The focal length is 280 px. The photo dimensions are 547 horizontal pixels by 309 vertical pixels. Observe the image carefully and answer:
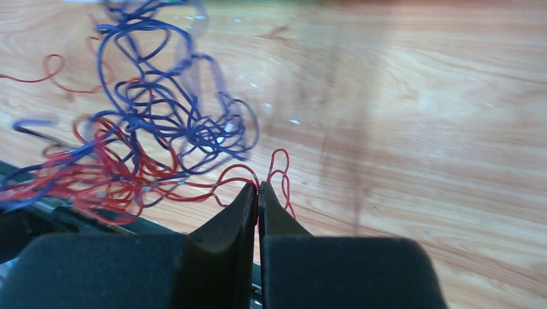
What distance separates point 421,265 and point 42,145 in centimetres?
45.2

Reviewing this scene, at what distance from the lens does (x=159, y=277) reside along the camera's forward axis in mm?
30

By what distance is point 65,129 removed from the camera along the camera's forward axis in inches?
13.12

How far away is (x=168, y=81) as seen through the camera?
264 millimetres

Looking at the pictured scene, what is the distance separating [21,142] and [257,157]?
1.156ft

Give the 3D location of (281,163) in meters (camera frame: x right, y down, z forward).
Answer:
(0.009, 0.009, 0.233)

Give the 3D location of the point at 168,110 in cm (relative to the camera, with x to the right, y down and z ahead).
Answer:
(-10.0, -4.1, 26.9)

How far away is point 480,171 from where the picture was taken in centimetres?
18.1

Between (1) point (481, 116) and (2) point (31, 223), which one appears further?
(2) point (31, 223)

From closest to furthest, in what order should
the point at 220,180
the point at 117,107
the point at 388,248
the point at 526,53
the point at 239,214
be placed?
1. the point at 388,248
2. the point at 239,214
3. the point at 526,53
4. the point at 220,180
5. the point at 117,107

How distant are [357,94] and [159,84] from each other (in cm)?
18.5

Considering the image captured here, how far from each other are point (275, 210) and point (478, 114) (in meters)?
0.159

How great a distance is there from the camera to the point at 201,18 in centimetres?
24.1

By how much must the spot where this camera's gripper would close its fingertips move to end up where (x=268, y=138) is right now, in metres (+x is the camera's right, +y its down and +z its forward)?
(0.003, -0.032, 0.085)

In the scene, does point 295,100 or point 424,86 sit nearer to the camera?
point 424,86

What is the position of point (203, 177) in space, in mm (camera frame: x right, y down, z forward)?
(-65, 23, 266)

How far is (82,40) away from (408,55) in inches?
12.79

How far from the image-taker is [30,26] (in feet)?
1.077

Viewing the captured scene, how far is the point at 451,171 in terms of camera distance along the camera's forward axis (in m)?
0.187

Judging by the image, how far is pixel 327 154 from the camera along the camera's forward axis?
0.218m

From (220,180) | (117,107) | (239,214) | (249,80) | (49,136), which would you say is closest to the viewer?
(239,214)

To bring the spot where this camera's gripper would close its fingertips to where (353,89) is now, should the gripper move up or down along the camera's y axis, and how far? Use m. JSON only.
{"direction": "up", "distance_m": 0.066}

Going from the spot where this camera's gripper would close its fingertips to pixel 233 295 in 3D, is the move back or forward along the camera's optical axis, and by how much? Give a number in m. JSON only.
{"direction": "back", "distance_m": 0.089}

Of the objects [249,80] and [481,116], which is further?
[249,80]

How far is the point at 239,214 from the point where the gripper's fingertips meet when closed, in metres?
0.053

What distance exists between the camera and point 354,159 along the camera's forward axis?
0.690 feet

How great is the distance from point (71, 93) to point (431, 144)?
0.371 m
